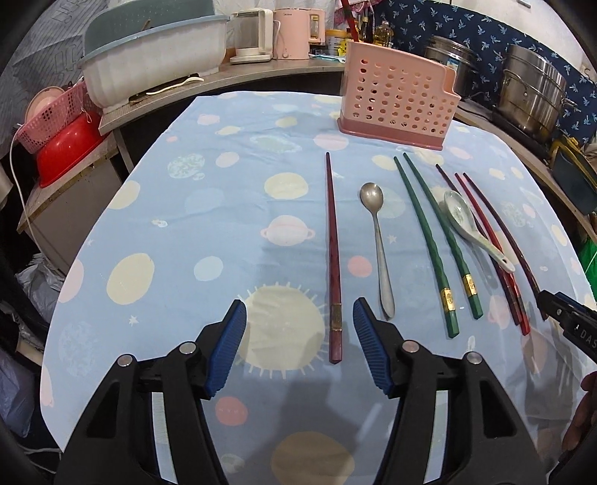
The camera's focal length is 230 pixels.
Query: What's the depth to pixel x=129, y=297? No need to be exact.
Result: 6 in
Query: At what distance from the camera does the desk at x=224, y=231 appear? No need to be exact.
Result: 8 in
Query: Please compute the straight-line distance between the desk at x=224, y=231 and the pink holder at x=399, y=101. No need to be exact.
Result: 11 in
